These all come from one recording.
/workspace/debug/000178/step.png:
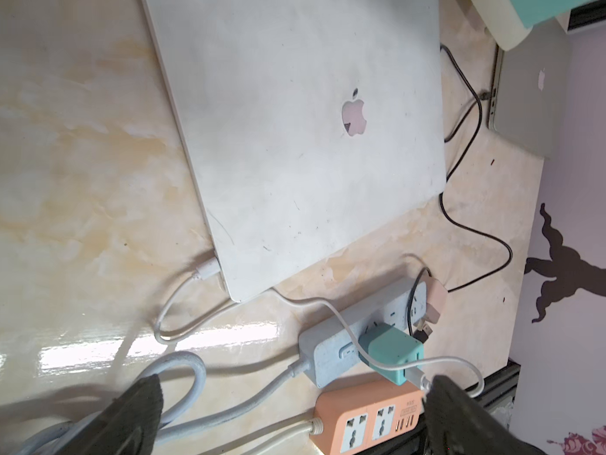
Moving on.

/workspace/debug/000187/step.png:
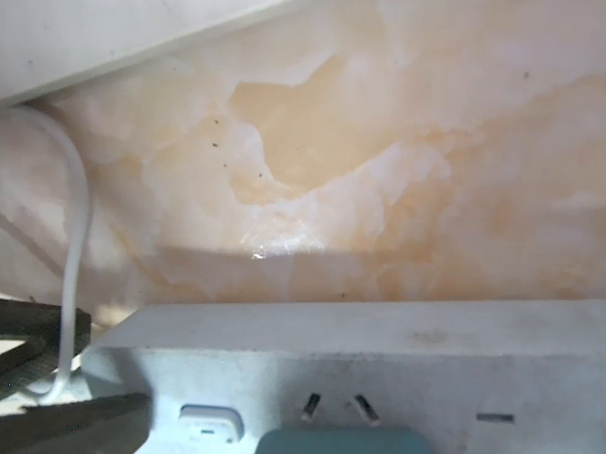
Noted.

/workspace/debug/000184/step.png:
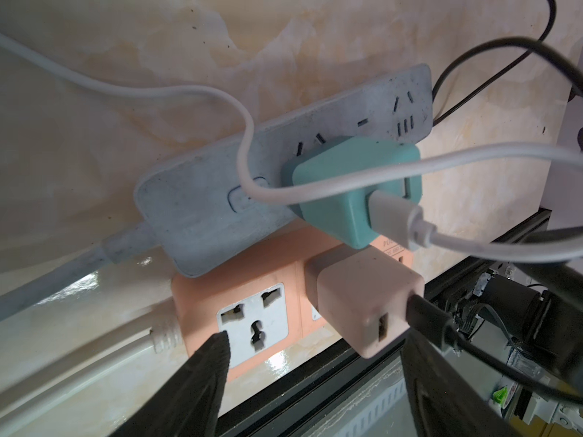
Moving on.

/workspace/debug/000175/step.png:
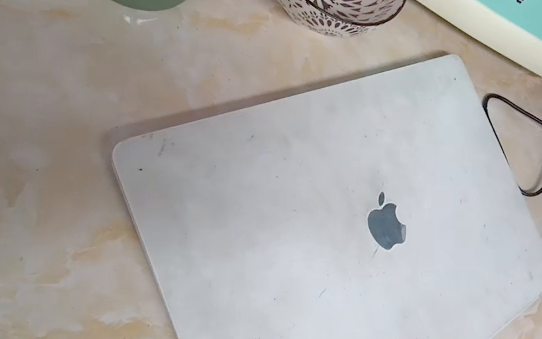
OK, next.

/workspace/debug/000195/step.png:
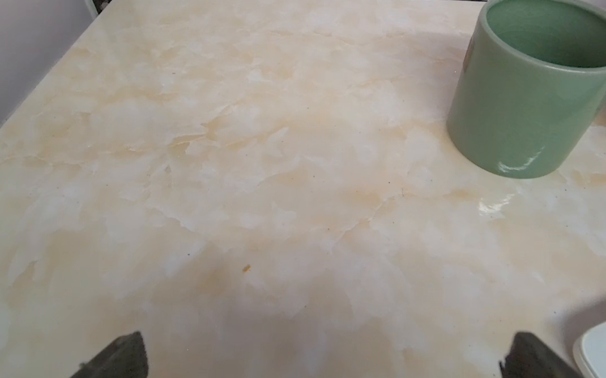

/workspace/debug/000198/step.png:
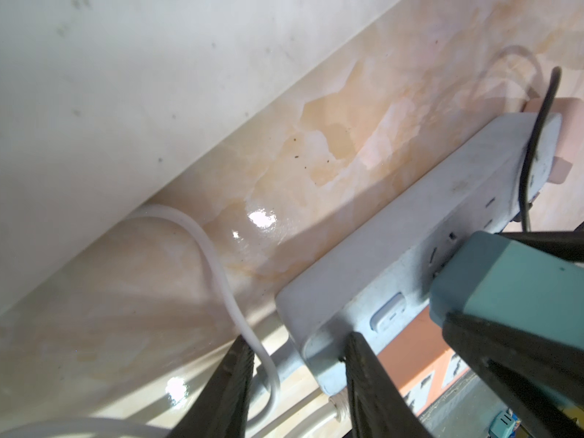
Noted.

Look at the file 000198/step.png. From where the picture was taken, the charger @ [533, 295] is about 8.4 cm away.
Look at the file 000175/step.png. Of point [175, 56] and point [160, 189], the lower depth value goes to point [160, 189].
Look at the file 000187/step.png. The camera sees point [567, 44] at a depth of 9.2 cm.
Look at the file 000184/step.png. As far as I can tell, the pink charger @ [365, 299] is 9.9 cm from the camera.
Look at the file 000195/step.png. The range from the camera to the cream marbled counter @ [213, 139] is 25.5 cm.
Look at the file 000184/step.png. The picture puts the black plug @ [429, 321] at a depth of 9.5 cm.
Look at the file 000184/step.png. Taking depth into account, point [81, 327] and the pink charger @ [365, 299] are 12.2 cm apart.
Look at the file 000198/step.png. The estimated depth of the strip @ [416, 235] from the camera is 9.5 cm.
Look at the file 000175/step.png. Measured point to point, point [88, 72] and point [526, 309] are 36.7 cm apart.
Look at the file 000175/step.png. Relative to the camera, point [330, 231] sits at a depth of 27.9 cm.
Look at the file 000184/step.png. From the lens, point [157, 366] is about 13.5 cm away.
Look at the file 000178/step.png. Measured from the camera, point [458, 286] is 45.9 cm away.
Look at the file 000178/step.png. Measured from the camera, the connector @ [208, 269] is 20.2 cm away.
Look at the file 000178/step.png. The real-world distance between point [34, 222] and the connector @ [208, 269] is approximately 9.8 cm.
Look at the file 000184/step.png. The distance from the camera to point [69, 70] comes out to 9.0 cm.
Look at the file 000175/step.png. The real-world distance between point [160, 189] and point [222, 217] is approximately 3.7 cm.
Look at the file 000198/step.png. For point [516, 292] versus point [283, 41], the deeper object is point [516, 292].
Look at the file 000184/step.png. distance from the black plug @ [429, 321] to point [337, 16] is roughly 15.3 cm
